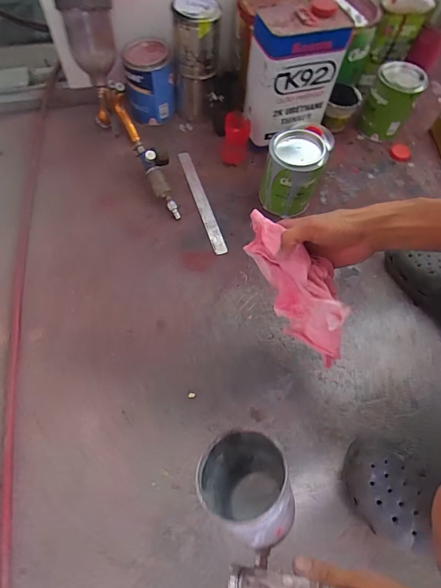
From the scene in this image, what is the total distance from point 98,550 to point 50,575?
6.2 cm

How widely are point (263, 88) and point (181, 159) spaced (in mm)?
232

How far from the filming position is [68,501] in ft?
1.583

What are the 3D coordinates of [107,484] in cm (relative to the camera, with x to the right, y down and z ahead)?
(-16.1, 27.1, 49.7)

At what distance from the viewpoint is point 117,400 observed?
54.6cm

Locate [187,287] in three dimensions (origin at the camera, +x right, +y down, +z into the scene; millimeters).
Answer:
(-62, -12, 648)

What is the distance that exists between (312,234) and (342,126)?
1.882 ft

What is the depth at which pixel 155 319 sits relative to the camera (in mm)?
615

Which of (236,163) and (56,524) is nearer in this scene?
(56,524)

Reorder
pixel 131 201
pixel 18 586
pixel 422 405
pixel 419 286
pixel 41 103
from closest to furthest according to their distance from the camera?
pixel 18 586
pixel 422 405
pixel 419 286
pixel 131 201
pixel 41 103

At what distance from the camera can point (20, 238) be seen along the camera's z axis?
2.318 ft

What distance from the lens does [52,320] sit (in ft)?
2.013

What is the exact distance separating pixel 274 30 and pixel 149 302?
21.35 inches

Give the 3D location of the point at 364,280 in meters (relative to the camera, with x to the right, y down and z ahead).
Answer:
(0.281, -0.026, 0.682)

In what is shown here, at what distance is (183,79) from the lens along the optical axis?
2.580 ft

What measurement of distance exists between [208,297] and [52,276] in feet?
0.974

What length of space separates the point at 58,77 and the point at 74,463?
93.5 centimetres

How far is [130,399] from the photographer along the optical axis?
548 mm

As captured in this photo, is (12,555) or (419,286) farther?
(419,286)

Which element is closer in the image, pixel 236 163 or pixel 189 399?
pixel 189 399

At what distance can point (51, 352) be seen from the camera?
580 millimetres

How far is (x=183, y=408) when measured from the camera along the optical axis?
0.546 meters

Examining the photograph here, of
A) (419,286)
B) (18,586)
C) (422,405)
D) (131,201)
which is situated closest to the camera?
(18,586)
